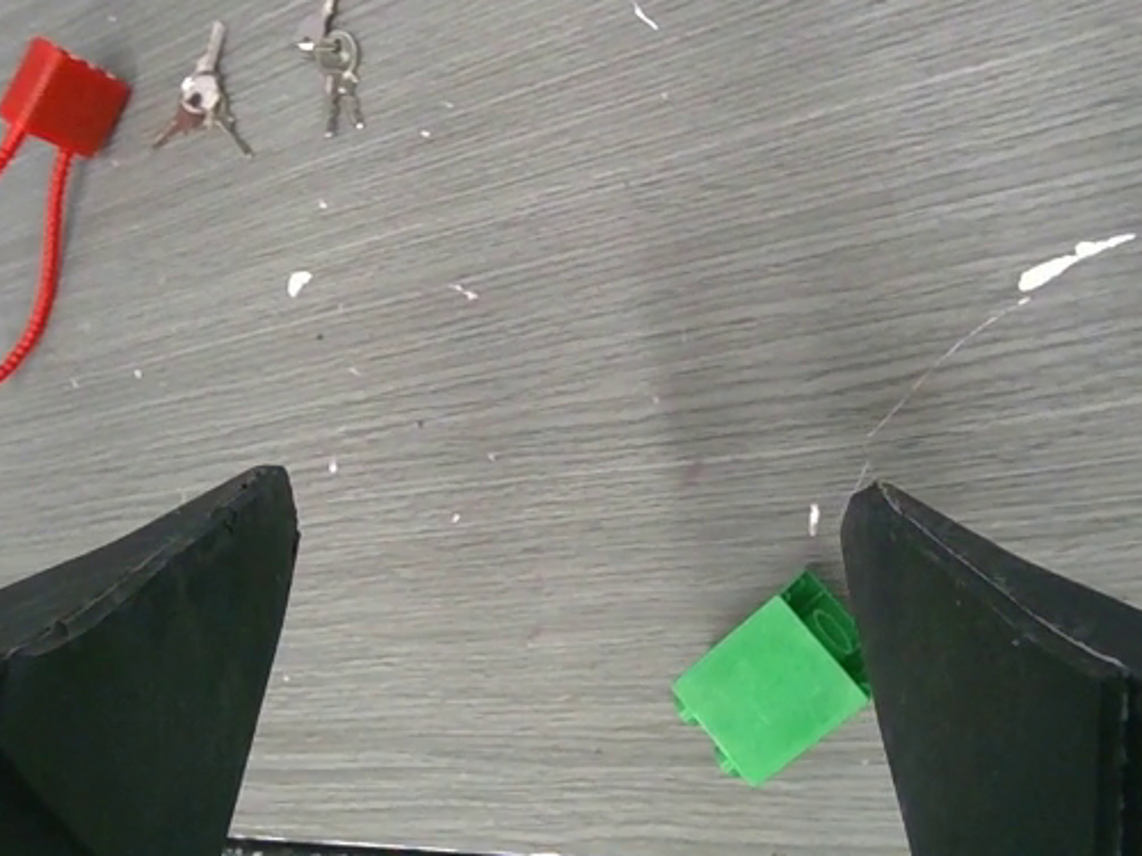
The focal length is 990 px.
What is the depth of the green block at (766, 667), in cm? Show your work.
Actual size: about 3.1 cm
Edge pixels: (736, 630), (823, 736)
Size in pixels = sqrt((823 - 736)^2 + (736 - 630)^2) = 137 px
Depth = focal length * actual size / size in pixels = 990 * 3.1 / 137 = 22.4 cm
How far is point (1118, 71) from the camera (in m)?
0.227
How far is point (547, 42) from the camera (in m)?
0.287
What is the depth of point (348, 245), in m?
0.320
